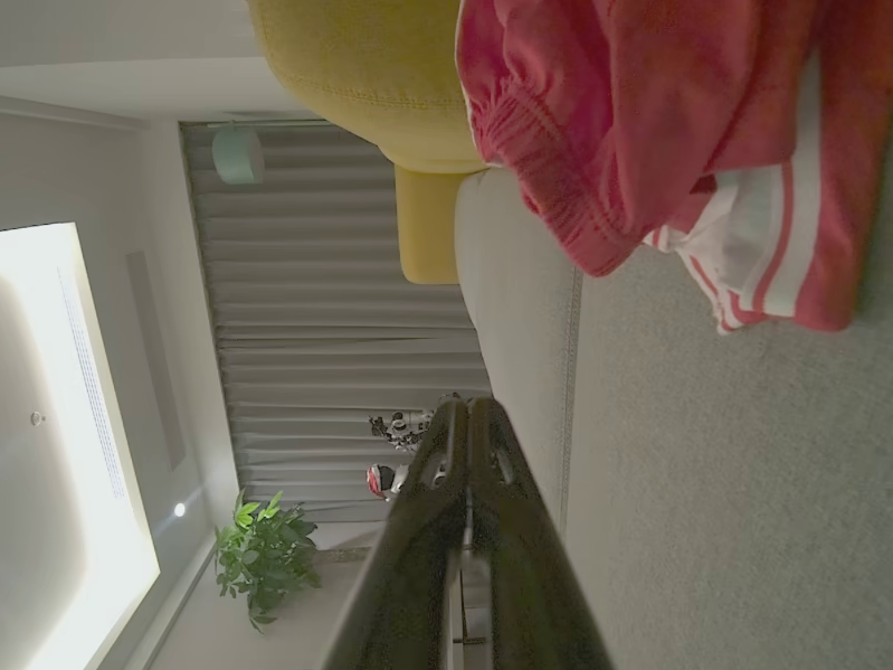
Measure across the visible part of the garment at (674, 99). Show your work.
Actual size ≈ 14.2 cm
Endpoints: (458, 68), (886, 130)
Apparent size = √((886 - 458)² + (130 - 68)²) = 432 px
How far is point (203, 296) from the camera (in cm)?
383.4
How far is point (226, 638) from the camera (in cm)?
335.5
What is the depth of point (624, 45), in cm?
13.5
